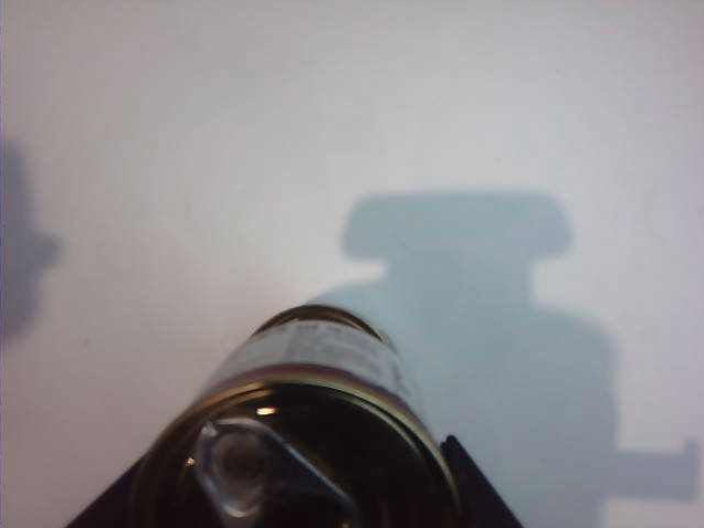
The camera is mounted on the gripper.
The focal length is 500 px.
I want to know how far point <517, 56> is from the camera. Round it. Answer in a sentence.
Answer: Along the camera's viewing axis, point <517, 56> is 20 cm out.
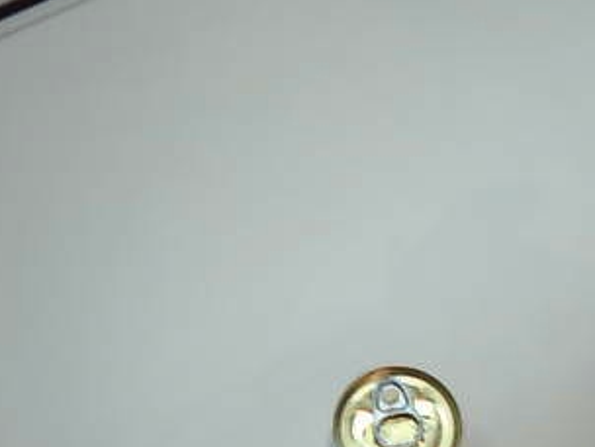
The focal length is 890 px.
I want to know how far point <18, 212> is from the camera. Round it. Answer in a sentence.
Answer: Along the camera's viewing axis, point <18, 212> is 51 cm out.
